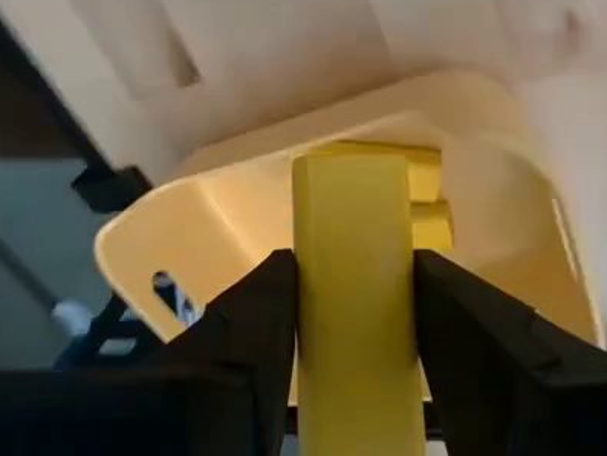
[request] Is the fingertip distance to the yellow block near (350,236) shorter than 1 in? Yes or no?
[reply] Yes
